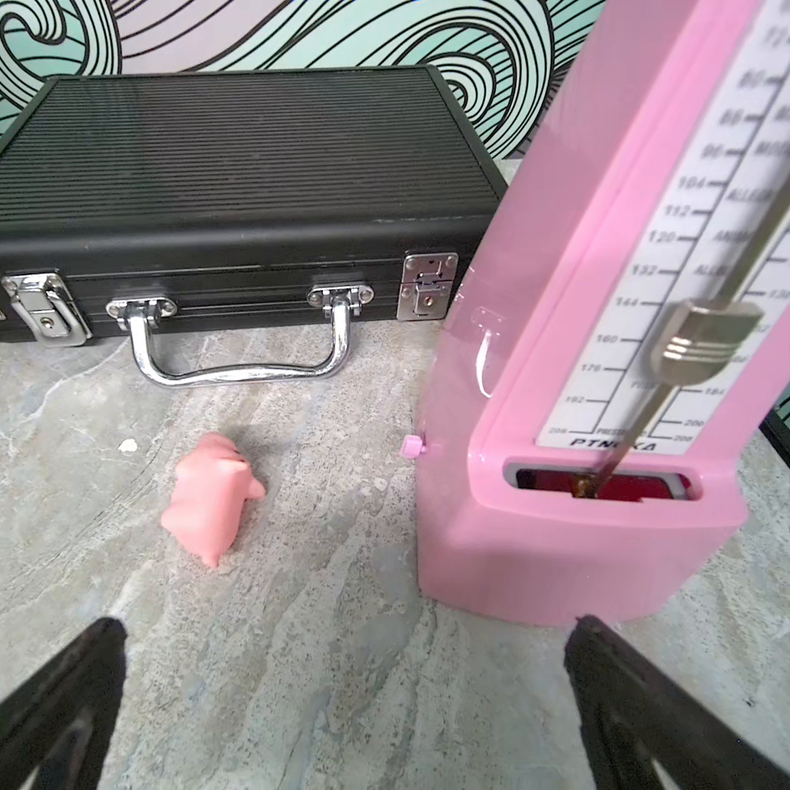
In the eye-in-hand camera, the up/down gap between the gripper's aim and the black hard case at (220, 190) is 7.1 centimetres up.
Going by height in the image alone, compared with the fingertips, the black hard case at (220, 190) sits higher.
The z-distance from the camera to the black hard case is 24.3 centimetres.
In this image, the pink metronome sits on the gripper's right.
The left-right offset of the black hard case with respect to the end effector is 6.4 centimetres to the left.
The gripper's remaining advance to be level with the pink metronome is 3.3 centimetres.
